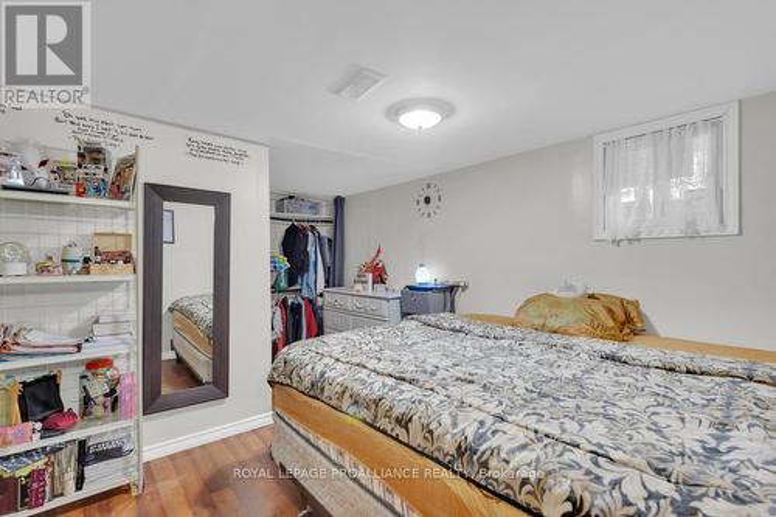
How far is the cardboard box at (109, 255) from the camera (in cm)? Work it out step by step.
Edges: (89, 263), (135, 263)
Actual span ≈ 25.9 cm
Span in the image = 135 − 89 = 46 px
Focal length ≈ 360 px
Distance = focal length × actual span / span in the image = 360 × 25.9 / 46 = 202.7 cm
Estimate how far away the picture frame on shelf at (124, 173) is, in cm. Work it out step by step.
Edges: (126, 155), (119, 199)
Actual span ≈ 25.6 cm
Span in the image = √((126 − 119)² + (199 − 155)²) = 45 px
Distance = focal length × actual span / span in the image = 360 × 25.6 / 45 = 204.8 cm
